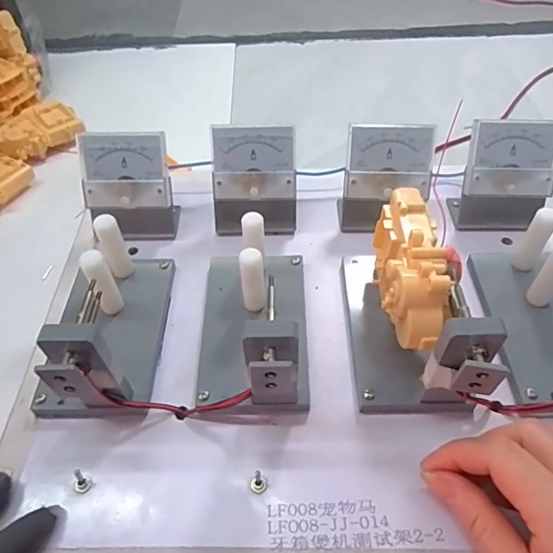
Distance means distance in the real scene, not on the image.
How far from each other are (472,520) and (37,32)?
28.11 inches

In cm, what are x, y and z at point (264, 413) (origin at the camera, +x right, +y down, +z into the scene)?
(-0.7, 8.2, 28.5)

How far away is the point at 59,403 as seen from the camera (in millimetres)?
284

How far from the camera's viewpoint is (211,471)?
267mm

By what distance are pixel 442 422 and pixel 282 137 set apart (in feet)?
0.728

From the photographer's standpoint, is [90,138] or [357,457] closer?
[357,457]

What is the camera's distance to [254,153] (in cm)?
35.5

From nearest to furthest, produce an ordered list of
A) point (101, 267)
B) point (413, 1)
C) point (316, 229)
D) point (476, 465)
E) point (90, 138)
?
point (476, 465) → point (101, 267) → point (90, 138) → point (316, 229) → point (413, 1)

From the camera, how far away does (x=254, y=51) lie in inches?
28.35

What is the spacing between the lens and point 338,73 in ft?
2.194

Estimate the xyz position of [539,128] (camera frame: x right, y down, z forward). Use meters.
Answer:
(0.193, -0.108, 0.347)

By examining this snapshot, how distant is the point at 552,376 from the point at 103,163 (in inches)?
13.29

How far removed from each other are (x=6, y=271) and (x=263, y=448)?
0.407 metres

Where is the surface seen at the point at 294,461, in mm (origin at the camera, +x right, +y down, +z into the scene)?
(10, 105, 270)

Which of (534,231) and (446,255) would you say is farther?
(534,231)

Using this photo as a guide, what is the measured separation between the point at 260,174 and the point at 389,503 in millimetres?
235

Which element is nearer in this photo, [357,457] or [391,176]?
[357,457]

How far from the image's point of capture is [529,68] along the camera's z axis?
67.0 cm

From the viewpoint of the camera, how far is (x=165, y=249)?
0.371 metres

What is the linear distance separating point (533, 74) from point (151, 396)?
26.36 inches

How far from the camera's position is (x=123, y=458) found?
0.274m

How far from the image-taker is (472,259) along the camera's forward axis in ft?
1.164

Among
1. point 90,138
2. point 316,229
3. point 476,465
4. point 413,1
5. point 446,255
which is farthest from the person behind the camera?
point 413,1
